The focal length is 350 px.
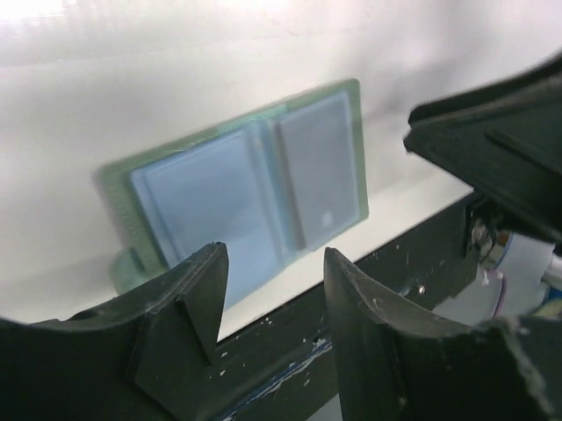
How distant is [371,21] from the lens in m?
0.21

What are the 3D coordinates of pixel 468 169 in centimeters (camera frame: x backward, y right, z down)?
(-16.3, 8.8, -2.1)

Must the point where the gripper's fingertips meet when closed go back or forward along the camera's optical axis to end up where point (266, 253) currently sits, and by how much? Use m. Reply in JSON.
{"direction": "forward", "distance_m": 0.061}

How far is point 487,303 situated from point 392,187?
1.152ft

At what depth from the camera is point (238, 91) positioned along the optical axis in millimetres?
175

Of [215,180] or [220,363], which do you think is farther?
[220,363]

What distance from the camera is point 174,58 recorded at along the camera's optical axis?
0.15 m

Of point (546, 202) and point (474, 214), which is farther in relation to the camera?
point (474, 214)

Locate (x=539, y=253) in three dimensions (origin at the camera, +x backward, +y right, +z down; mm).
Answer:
(-598, 449, 69)

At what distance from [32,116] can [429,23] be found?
0.832 ft

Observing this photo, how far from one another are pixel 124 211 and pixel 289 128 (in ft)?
0.32

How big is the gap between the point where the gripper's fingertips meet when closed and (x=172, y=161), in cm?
6.4

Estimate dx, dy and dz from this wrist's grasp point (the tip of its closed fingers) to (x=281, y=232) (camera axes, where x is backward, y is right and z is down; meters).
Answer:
(-0.063, 0.002, -0.004)

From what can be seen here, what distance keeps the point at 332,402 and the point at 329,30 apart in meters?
0.31

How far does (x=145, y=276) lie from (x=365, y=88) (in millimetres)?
178

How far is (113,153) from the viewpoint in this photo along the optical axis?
0.488 feet

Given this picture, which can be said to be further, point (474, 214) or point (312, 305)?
point (474, 214)

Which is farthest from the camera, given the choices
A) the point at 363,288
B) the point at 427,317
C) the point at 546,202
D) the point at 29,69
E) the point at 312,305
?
the point at 312,305

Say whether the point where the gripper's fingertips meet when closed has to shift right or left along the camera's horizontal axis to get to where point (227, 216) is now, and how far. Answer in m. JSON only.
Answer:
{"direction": "left", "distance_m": 0.026}

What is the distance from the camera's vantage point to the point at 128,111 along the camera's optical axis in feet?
0.48

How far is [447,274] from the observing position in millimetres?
391

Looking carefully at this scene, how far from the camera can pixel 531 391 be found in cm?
3.0

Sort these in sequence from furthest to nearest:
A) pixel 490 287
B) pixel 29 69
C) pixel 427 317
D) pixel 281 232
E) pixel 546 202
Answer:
pixel 490 287 > pixel 281 232 > pixel 546 202 > pixel 29 69 > pixel 427 317

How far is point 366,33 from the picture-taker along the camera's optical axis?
0.703 ft

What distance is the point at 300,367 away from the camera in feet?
0.91

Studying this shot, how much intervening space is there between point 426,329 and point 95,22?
0.15 m

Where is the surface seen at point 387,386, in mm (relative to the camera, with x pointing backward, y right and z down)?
(-60, 18, 31)
